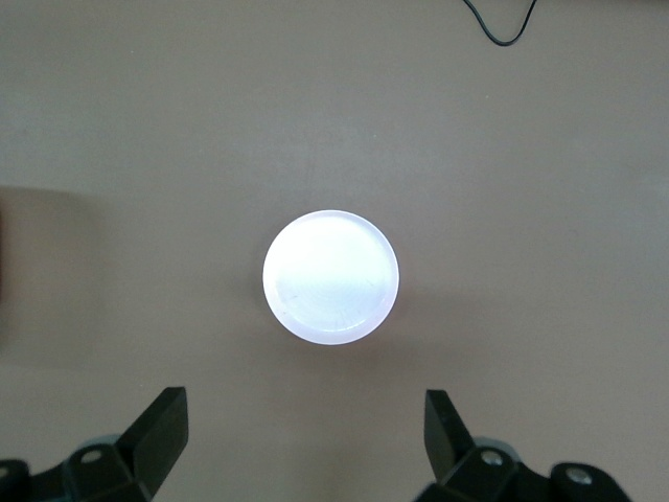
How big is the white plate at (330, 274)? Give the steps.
Real size: about 18.7 cm
Opposite edges: (263, 277), (398, 277)
Size in pixels = 398 - 263 = 135 px
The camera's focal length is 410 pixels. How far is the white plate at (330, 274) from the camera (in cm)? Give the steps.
Distance from the camera = focal length * real size / size in pixels = 410 * 18.7 / 135 = 56.8 cm
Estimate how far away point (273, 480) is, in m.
0.600
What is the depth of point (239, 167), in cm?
56.3
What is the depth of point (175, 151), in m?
0.563
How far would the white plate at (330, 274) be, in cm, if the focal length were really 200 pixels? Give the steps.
Distance from the camera = focal length * real size / size in pixels = 200 * 18.7 / 135 = 27.7 cm
